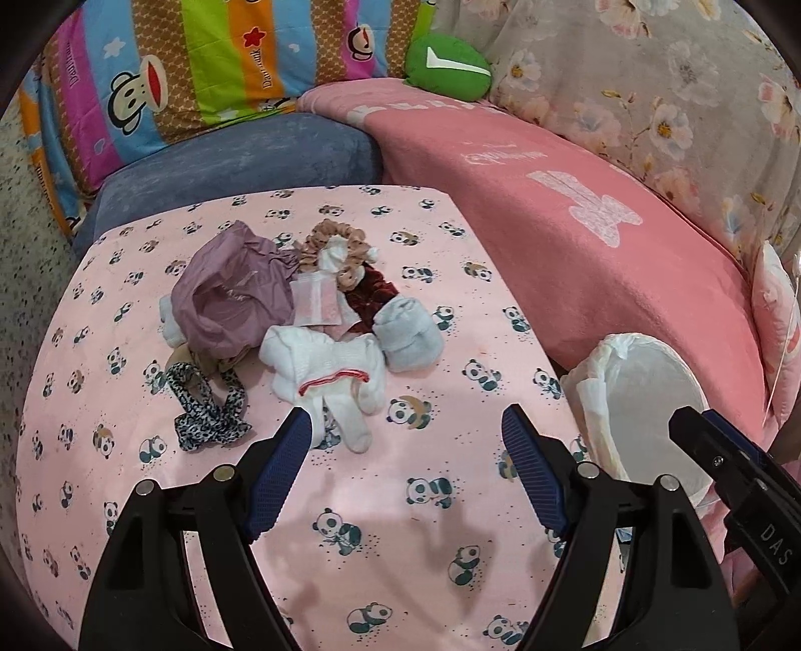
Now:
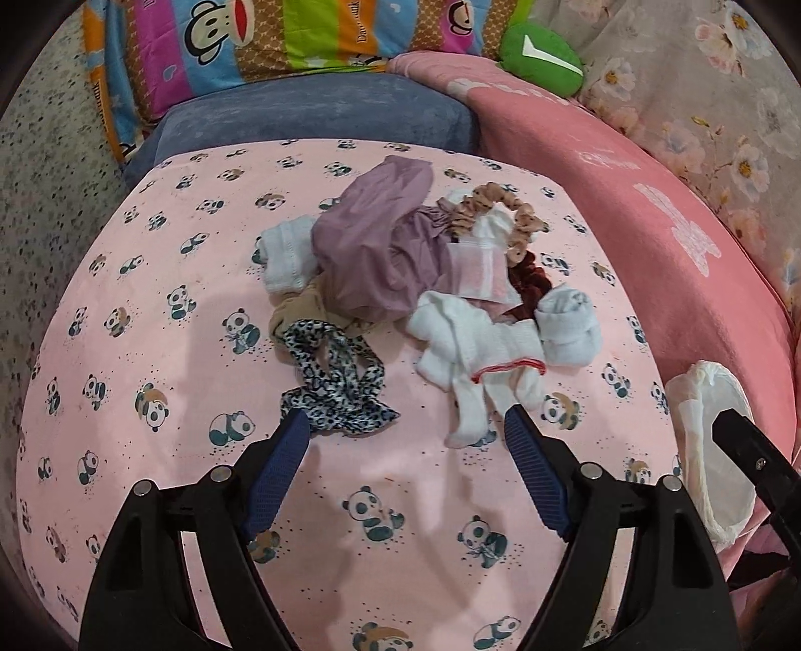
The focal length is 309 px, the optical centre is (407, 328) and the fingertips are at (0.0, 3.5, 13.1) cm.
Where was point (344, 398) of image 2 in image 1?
[207, 416]
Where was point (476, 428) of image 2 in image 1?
[317, 434]
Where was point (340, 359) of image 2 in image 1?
[201, 388]
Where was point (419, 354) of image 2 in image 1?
[273, 377]
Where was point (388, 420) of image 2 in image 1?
[243, 431]
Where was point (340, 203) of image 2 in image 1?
[181, 277]
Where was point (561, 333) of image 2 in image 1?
[391, 341]
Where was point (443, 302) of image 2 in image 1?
[280, 333]
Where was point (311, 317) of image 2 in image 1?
[180, 360]
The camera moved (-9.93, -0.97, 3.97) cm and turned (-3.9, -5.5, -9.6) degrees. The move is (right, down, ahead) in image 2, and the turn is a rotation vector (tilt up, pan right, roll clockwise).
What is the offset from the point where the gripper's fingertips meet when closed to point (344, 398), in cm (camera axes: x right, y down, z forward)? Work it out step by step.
In image 1: (207, 416)
Lens distortion: too large to triangulate
Depth ≈ 16.1 cm
Right of the camera ≈ -3.4 cm
Down from the camera ≈ 3.8 cm
From the fingertips = (right, down, depth) - fingertips = (-3.4, 3.8, 16.1) - (0.0, 3.5, 13.1) = (-3.4, 0.3, 3.0) cm
Would closing now pinch that exact spot? no
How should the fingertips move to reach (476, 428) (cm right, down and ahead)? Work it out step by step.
In image 1: (317, 434)
Lens distortion: too large to triangulate
Depth ≈ 18.1 cm
Right of the camera ≈ 4.3 cm
Down from the camera ≈ 6.2 cm
From the fingertips = (right, down, depth) - fingertips = (4.3, 6.2, 18.1) - (0.0, 3.5, 13.1) = (4.3, 2.7, 5.0) cm
Would closing now pinch that exact spot? no
